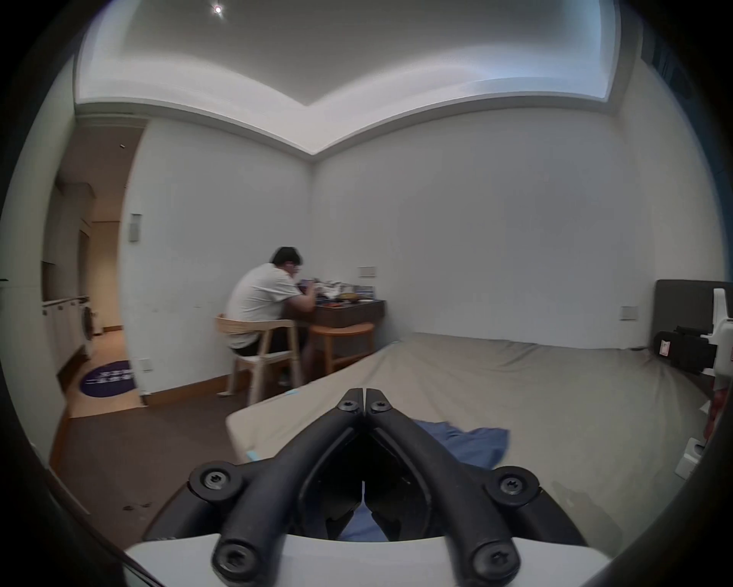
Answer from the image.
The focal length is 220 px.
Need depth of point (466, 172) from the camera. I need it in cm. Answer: 137.6 cm.
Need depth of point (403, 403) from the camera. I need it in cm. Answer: 71.5 cm.
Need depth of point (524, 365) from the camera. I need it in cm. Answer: 90.6 cm.
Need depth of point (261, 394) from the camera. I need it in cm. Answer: 114.7 cm.
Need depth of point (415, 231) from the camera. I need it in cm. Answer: 166.8 cm.
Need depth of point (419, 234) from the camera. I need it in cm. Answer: 165.0 cm.
